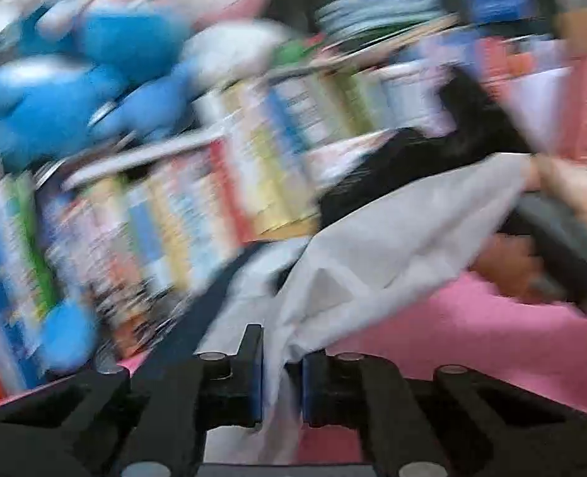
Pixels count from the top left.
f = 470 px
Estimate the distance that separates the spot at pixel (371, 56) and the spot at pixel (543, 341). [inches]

About 19.1 inches

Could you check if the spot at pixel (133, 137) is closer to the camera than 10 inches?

Nope

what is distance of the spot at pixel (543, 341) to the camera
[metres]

About 0.341 metres

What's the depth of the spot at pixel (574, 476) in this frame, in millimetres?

About 54 millimetres

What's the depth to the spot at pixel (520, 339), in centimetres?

About 35.8 centimetres

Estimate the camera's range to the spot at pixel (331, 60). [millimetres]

About 658 millimetres

